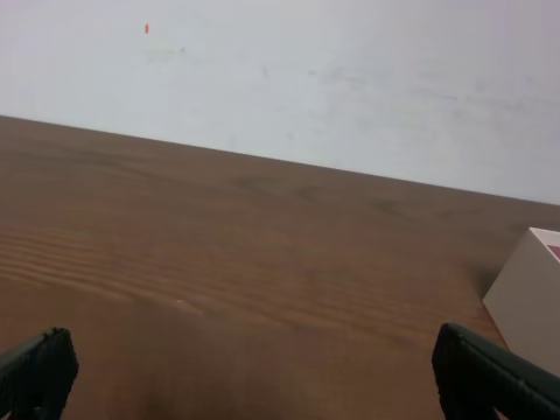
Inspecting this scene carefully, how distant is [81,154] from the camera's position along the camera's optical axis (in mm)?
520

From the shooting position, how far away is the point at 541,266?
0.328 meters

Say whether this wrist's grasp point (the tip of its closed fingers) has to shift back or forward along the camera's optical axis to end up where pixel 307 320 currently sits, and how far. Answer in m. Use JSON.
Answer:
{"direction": "forward", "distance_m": 0.239}

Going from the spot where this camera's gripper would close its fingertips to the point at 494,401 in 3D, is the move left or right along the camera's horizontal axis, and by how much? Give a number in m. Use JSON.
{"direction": "right", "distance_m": 0.052}

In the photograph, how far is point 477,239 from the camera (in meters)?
0.511

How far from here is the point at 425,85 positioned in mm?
560

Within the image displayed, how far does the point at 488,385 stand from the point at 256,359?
0.232 m

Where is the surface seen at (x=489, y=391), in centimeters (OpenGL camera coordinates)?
(4.1, -3.6, -7.9)

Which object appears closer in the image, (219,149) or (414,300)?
(414,300)

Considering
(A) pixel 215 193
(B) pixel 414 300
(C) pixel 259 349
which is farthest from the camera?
(A) pixel 215 193

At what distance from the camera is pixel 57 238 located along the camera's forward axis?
36.1cm

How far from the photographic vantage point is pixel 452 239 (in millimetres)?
500

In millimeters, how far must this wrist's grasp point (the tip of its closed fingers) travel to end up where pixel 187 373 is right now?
199

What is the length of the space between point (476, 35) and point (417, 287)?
35.7 centimetres

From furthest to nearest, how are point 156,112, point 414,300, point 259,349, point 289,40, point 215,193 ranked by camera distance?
point 156,112 → point 289,40 → point 215,193 → point 414,300 → point 259,349

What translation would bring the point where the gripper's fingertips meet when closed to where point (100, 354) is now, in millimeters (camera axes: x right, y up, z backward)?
(-121, -71, -170)

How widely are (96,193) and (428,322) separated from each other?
391 millimetres

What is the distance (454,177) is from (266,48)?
14.17 inches

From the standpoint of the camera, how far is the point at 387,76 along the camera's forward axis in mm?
554

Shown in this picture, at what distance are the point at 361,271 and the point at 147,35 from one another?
43.6 cm

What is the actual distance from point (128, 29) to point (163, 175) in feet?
0.721

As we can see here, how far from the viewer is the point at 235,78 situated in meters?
0.558

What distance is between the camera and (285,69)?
21.66 inches

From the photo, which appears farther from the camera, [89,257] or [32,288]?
[89,257]

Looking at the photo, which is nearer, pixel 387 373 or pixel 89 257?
pixel 387 373

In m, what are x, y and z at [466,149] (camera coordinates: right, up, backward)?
(0.284, 0.093, -0.609)

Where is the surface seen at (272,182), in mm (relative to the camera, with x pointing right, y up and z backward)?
(-12, 39, -548)
